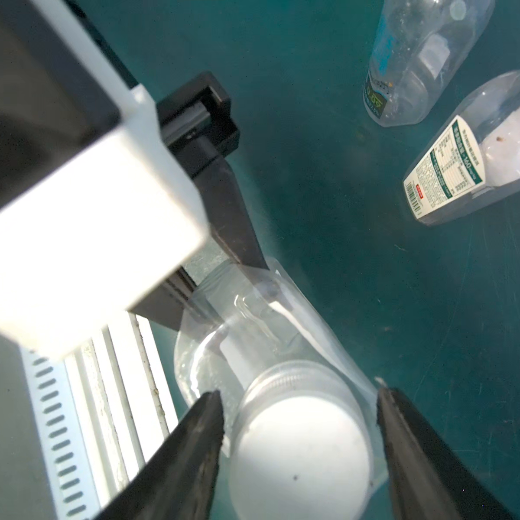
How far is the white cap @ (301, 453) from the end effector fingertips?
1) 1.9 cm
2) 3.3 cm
1)
